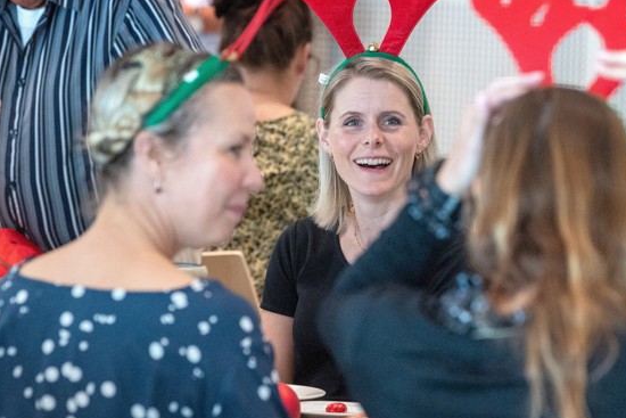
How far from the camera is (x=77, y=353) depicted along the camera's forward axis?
3465mm

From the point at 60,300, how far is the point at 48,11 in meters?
2.98

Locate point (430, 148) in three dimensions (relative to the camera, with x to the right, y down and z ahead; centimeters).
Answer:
(29, -15, 630)

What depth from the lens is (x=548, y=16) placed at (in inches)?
142

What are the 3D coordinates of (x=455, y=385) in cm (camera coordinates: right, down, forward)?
(17, 21, 309)

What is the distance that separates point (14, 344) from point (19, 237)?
9.21 ft

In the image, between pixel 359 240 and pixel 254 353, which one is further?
pixel 359 240

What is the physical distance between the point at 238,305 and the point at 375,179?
8.09 ft

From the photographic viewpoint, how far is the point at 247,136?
149 inches

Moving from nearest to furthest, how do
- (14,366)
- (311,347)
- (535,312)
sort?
(535,312)
(14,366)
(311,347)

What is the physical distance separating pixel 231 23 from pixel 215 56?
5478mm

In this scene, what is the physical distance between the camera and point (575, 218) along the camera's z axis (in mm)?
3018

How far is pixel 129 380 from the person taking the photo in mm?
3441

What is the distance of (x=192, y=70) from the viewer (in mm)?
3687

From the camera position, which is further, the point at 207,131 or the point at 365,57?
the point at 365,57

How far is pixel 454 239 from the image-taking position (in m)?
5.45

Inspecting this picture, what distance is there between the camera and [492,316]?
308 cm

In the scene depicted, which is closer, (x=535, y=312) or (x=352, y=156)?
(x=535, y=312)

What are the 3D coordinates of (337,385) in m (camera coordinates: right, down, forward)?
(0.06, 0.40, 5.85)

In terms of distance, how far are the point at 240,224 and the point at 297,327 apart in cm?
290

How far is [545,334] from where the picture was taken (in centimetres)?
300

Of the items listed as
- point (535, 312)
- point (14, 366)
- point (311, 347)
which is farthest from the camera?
point (311, 347)

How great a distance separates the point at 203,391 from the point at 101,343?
0.15 metres
